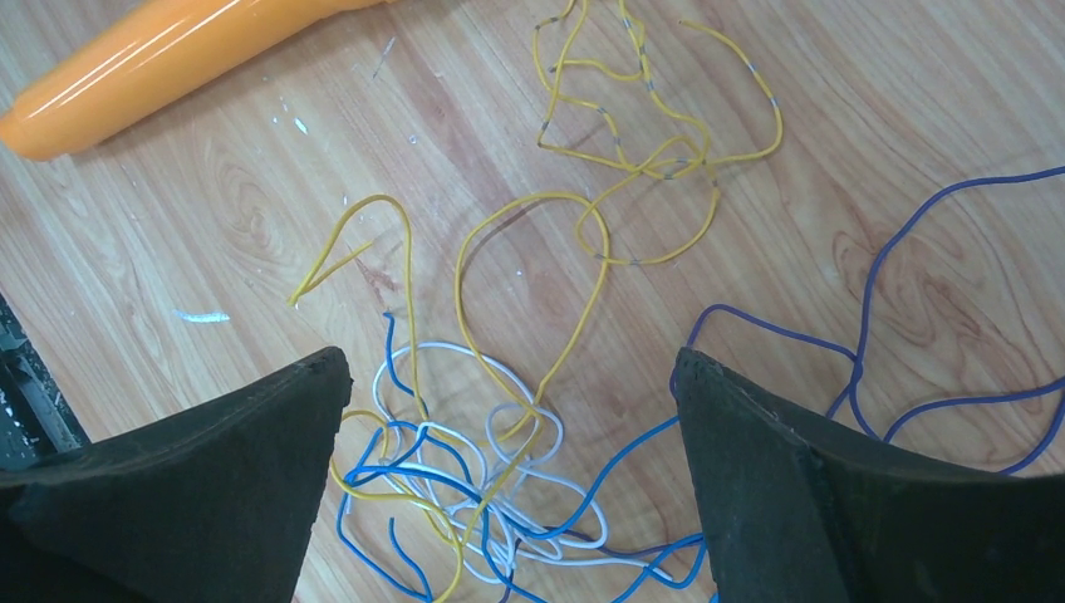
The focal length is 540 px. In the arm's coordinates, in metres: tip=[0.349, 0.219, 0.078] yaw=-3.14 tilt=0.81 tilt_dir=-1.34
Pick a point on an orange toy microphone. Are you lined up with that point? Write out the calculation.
Orange toy microphone: pixel (178, 40)
Spot straight below the gripper: (552, 328)
Error right in the picture ≈ -0.140 m
Error up in the picture ≈ 0.111 m
Picture right, in the arm's axes = (cos(yaw), sin(yaw)) = (cos(-3.14), sin(-3.14)) = (-1.000, -0.002)
Picture up, in the arm's axes = (-sin(yaw), cos(yaw)) = (0.002, -1.000)
Move = error right · picture right + error up · picture up = -0.140 · (-1.000, -0.002) + 0.111 · (0.002, -1.000) = (0.140, -0.111) m
Target = tip + move = (0.349, 0.219) + (0.140, -0.111) = (0.489, 0.108) m
Length of the move = √(0.140² + (-0.111)²) = 0.179 m
Lined up (within 0.02 m)? 0.179 ≥ 0.02, so no
